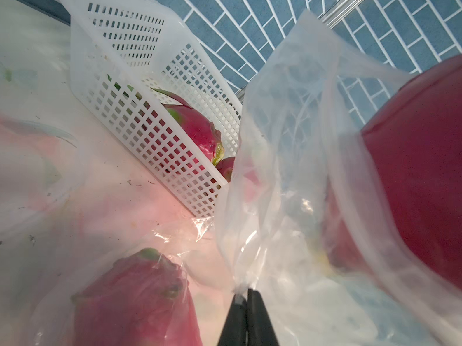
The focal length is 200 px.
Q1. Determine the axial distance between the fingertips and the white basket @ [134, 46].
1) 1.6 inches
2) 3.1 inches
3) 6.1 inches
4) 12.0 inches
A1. 4)

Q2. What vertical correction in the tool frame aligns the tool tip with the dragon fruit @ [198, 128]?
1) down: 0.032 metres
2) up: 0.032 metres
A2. 2)

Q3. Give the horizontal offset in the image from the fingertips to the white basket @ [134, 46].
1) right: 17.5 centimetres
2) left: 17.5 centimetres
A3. 2)

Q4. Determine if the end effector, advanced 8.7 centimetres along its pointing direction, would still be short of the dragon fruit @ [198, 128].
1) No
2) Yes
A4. 2)

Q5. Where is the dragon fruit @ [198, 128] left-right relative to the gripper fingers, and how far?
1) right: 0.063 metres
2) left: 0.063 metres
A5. 2)

